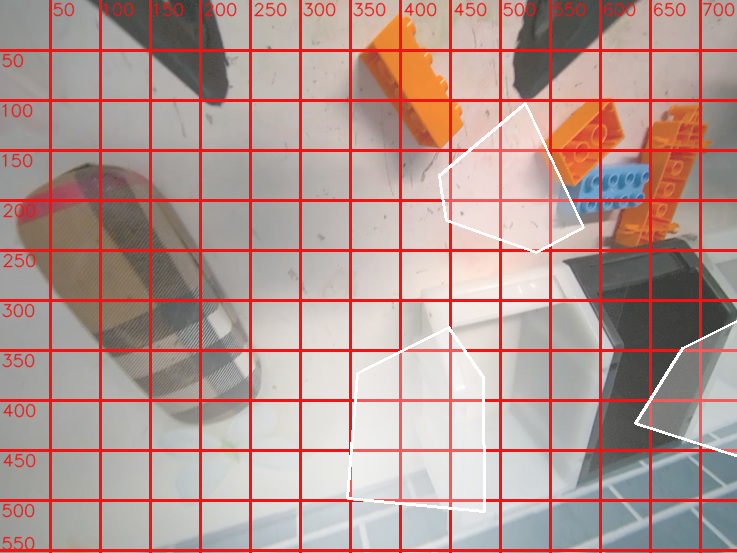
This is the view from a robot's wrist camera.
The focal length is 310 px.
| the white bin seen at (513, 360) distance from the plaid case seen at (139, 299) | 30.7 centimetres |
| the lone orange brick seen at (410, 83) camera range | 16.5 centimetres |
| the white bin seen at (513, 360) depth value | 30.7 centimetres |
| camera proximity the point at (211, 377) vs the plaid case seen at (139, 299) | the plaid case seen at (139, 299) |
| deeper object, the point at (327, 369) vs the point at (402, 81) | the point at (327, 369) |
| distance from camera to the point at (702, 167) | 28.5 centimetres |
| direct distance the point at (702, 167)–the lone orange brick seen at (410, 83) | 32.2 centimetres |
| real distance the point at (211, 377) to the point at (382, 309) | 12.8 centimetres |
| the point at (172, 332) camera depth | 18.5 centimetres |
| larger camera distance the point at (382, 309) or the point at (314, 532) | the point at (314, 532) |
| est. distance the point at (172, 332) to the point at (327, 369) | 12.0 centimetres |
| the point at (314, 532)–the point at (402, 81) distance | 39.0 centimetres |
